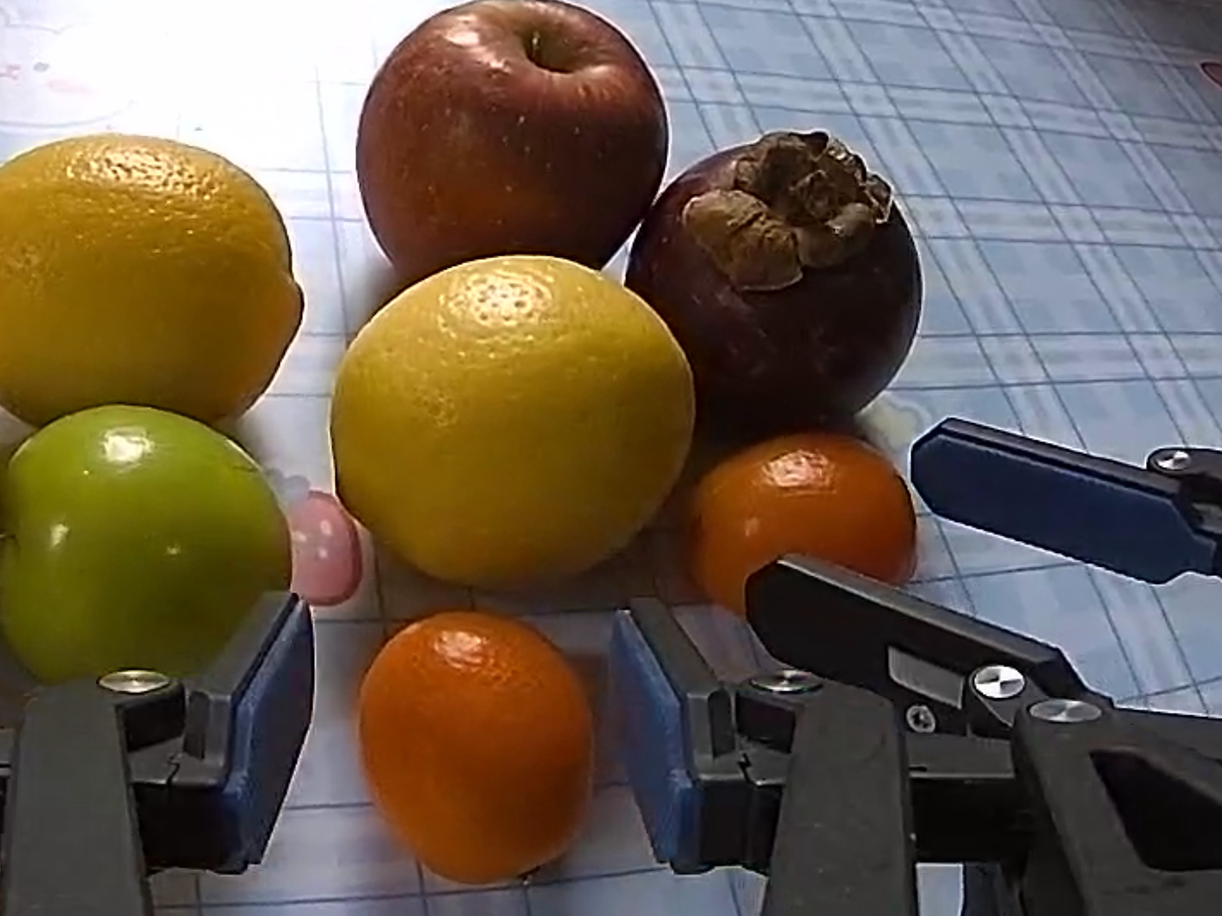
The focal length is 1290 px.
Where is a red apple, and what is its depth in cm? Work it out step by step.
Pixel: (513, 134)
Edges: (355, 149), (667, 121)
Span in pixels = sqrt((667 - 355)^2 + (149 - 121)^2) = 313 px
Actual span: about 6.1 cm
Distance from the camera = focal length * actual span / span in pixels = 1290 * 6.1 / 313 = 25.1 cm
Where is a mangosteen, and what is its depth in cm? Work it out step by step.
Pixel: (774, 296)
Edges: (715, 154), (855, 414)
Span in pixels = sqrt((855 - 715)^2 + (414 - 154)^2) = 295 px
Actual span: about 5.7 cm
Distance from the camera = focal length * actual span / span in pixels = 1290 * 5.7 / 295 = 24.9 cm
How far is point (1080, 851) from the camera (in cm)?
7.0
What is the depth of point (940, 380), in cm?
28.4
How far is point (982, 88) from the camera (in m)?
0.378
